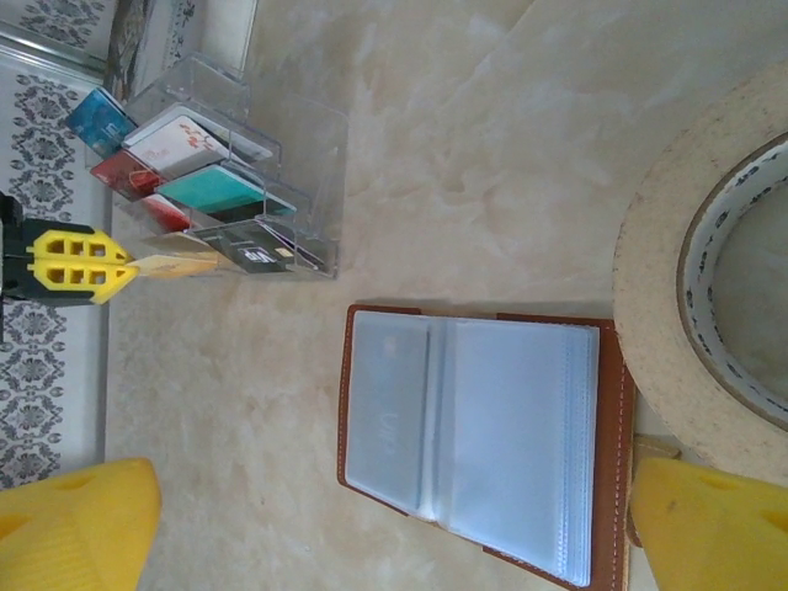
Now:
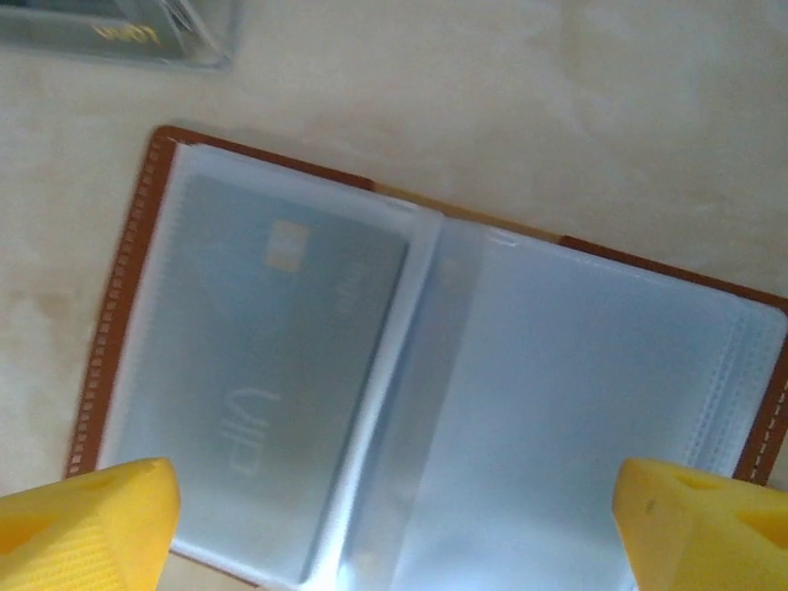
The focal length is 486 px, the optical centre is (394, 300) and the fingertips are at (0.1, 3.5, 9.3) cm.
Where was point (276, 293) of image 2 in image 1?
[389, 368]
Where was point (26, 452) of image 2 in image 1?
[327, 458]
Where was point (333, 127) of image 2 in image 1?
[406, 287]
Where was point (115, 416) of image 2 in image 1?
[348, 434]
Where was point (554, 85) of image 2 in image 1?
[488, 238]
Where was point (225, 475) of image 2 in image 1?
[384, 455]
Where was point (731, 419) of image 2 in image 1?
[578, 397]
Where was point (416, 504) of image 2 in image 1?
[456, 463]
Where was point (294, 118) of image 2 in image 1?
[394, 287]
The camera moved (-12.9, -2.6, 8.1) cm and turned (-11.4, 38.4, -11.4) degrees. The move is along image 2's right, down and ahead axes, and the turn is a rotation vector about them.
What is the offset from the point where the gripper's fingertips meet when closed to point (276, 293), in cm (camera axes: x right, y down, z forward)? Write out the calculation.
In image 1: (389, 368)
Lens distortion: small
With the camera's turn undone = (389, 368) rotated by (11.4, -38.4, 11.4) degrees = (-4, 230)
Parallax in x = -4 − 276 = -280 px
Pixels from centre = -4 − 394 = -398 px
Depth = (focal length × move right − pixels from centre × move ahead) ÷ parallax = (486 × (-12.9) − (-398) × 8.1) ÷ (-280) = (-6269.4 − (-3223.8)) ÷ (-280) = -3045.6 ÷ (-280) = 10.9 cm
Right of the camera = (x − centre x) × depth ÷ focal length = (276 − 394) × 10.9 ÷ 486 = -2.6 cm
Down from the camera = (y − centre y) × depth ÷ focal length = (293 − 300) × 10.9 ÷ 486 = -0.2 cm
From the fingertips = (right, down, depth) − fingertips = (-2.6, -0.2, 10.9) − (0.1, 3.5, 9.3) = (-2.7, -3.7, 1.6) cm
Is that point where the fingertips would close? no
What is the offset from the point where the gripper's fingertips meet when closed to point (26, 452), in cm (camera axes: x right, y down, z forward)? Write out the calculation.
In image 1: (327, 458)
Lens distortion: small
With the camera's turn undone = (327, 458) rotated by (11.4, -38.4, 11.4) degrees = (-134, 334)
Parallax in x = -134 − 26 = -160 px
Pixels from centre = -134 − 394 = -528 px
Depth = (focal length × move right − pixels from centre × move ahead) ÷ parallax = (486 × (-12.9) − (-528) × 8.1) ÷ (-160) = (-6269.4 − (-4276.8)) ÷ (-160) = -1992.6 ÷ (-160) = 12.5 cm
Right of the camera = (x − centre x) × depth ÷ focal length = (26 − 394) × 12.5 ÷ 486 = -9.5 cm
Down from the camera = (y − centre y) × depth ÷ focal length = (452 − 300) × 12.5 ÷ 486 = 3.9 cm
From the fingertips = (right, down, depth) − fingertips = (-9.5, 3.9, 12.5) − (0.1, 3.5, 9.3) = (-9.6, 0.4, 3.2) cm
Is that point where the fingertips would close? no
